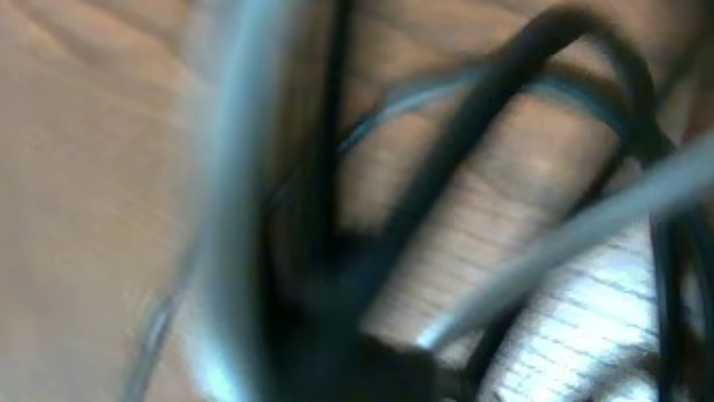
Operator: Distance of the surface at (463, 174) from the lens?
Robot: Relative to the camera, the surface at (463, 174) sits at a depth of 151mm.
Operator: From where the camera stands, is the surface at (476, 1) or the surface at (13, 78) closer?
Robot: From the camera's viewpoint, the closer of the surface at (476, 1) and the surface at (13, 78) is the surface at (476, 1).
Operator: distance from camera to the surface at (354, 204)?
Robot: From where the picture was taken, the surface at (354, 204) is about 170mm away.
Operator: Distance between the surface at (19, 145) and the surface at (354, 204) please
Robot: Measured in 3D, the distance from the surface at (19, 145) to the surface at (354, 204) is 187mm.
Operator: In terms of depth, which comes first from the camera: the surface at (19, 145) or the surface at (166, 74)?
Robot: Between the surface at (166, 74) and the surface at (19, 145), the nearer to the camera turns out to be the surface at (166, 74).
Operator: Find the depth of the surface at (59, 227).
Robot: The surface at (59, 227) sits 286mm from the camera.
